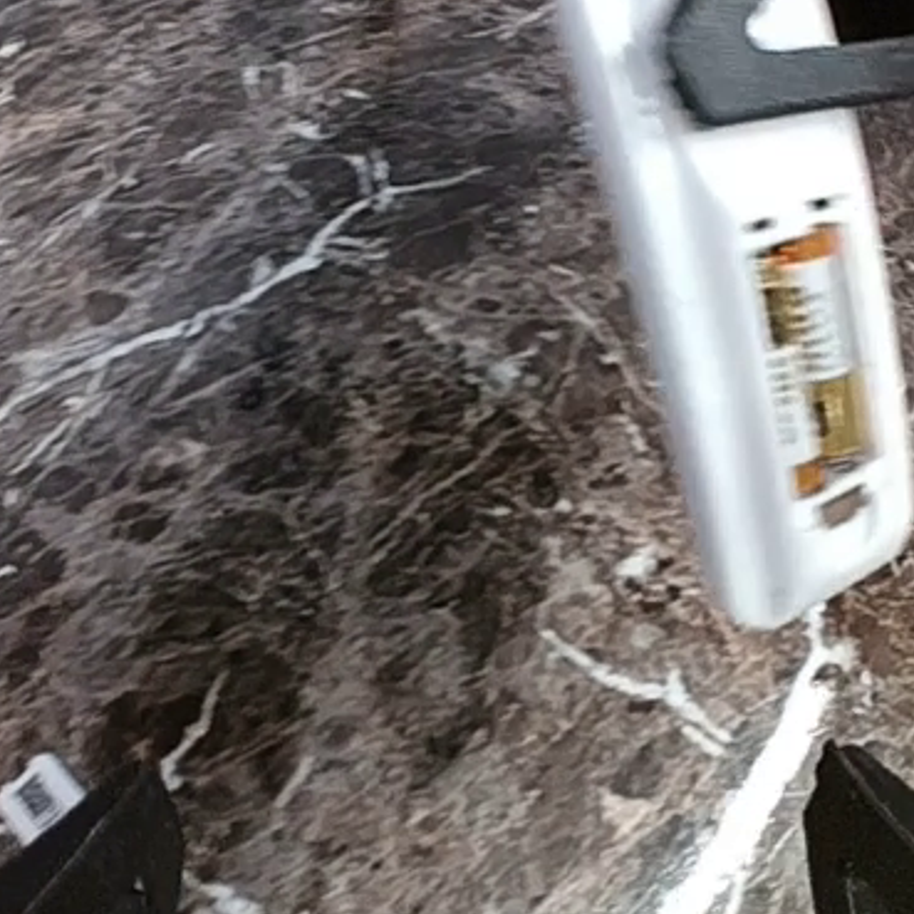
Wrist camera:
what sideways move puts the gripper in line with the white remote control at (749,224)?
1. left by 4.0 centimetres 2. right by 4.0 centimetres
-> 2
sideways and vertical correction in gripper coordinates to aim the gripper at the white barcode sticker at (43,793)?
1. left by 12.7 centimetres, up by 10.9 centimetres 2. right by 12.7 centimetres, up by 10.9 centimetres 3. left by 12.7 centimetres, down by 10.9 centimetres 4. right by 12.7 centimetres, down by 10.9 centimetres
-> 3
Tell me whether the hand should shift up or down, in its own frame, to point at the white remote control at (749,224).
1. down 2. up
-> 2
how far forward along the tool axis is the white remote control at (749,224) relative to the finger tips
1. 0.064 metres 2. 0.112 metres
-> 1
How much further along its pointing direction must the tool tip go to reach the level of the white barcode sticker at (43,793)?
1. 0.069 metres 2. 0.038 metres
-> 1
